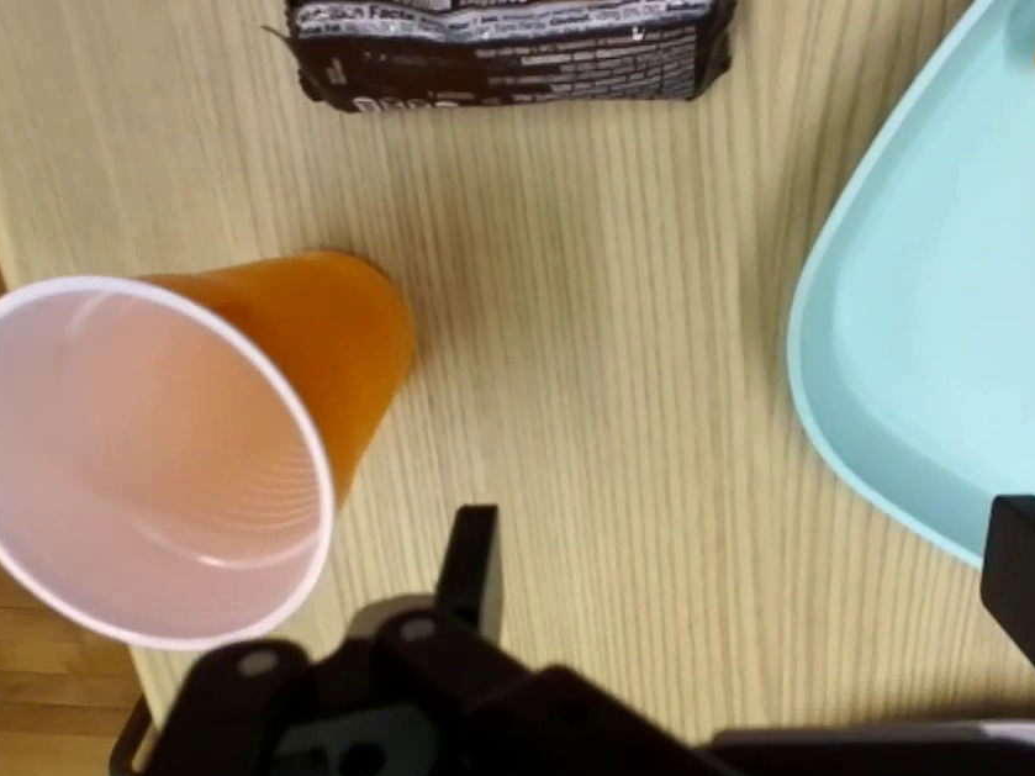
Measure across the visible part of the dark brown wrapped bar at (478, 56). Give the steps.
Physical span ≈ 12.0 cm
Opposite edges: (294, 56), (729, 56)
Apparent span = 729 - 294 = 435 px
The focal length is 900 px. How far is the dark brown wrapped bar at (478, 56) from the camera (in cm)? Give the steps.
Depth = focal length × physical span / apparent span = 900 × 12.0 / 435 = 24.8 cm
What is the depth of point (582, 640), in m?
0.343
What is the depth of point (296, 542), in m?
0.231
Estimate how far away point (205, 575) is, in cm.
23.5
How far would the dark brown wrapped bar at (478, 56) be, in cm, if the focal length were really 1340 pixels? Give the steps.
Depth = focal length × physical span / apparent span = 1340 × 12.0 / 435 = 37.0 cm
